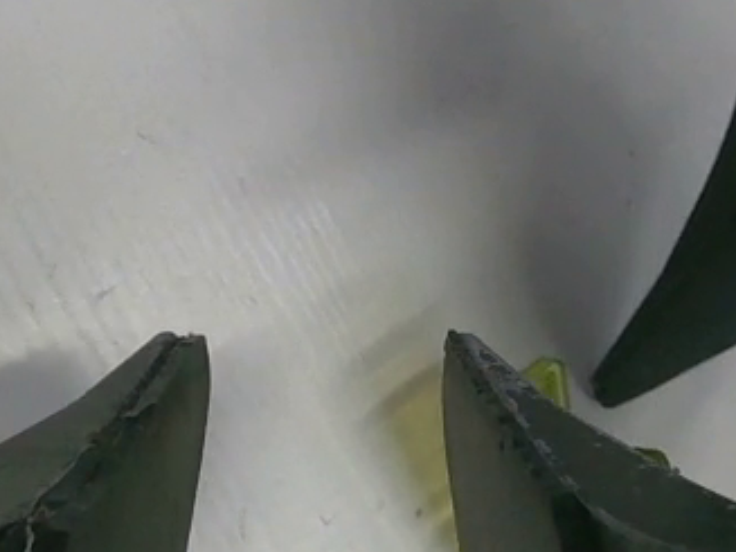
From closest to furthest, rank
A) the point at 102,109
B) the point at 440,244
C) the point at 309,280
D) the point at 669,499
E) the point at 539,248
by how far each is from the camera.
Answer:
the point at 669,499 → the point at 102,109 → the point at 309,280 → the point at 440,244 → the point at 539,248

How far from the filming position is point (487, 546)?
0.10 metres

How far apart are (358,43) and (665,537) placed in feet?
0.58

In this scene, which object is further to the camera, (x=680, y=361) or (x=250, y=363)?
(x=680, y=361)

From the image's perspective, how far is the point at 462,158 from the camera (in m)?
0.24

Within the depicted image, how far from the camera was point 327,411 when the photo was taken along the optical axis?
0.20 meters

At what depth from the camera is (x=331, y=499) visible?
0.20 metres

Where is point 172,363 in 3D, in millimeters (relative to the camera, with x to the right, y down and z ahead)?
(-28, 12, 123)

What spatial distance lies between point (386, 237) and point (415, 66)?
0.05m

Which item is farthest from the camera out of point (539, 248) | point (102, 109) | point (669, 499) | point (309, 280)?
point (539, 248)

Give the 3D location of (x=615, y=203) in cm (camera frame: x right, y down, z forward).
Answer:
(7.5, -2.2, 27.2)

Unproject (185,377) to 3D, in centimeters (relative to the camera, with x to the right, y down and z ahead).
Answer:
(-2.7, 1.5, 12.8)

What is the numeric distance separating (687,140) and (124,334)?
0.670 ft

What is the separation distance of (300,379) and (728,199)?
0.11 m

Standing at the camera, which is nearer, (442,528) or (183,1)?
(183,1)

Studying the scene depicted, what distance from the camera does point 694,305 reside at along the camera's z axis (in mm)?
229

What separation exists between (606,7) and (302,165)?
0.13 meters

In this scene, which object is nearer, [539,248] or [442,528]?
[442,528]

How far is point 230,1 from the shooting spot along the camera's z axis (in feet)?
0.67

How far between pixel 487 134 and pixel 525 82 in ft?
0.08

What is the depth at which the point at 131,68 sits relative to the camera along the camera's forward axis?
0.616 ft

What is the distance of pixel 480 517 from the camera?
110 millimetres

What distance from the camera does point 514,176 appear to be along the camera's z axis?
0.25 meters
